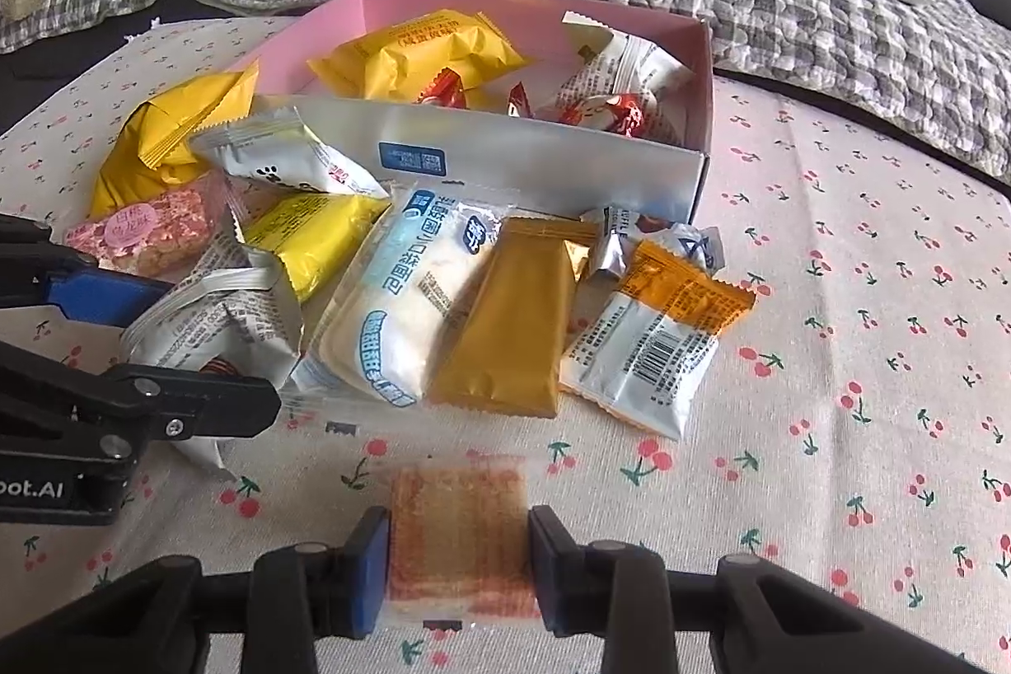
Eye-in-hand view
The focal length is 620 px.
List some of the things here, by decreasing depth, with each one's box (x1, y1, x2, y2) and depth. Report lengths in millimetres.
1. yellow snack packet: [308, 9, 528, 103], 297 mm
2. yellow snack packet: [244, 194, 391, 303], 221 mm
3. yellow snack packet: [89, 63, 260, 219], 217 mm
4. gold snack packet: [428, 218, 597, 418], 196 mm
5. yellow snack packet: [559, 241, 755, 439], 195 mm
6. white bread packet: [292, 187, 503, 408], 187 mm

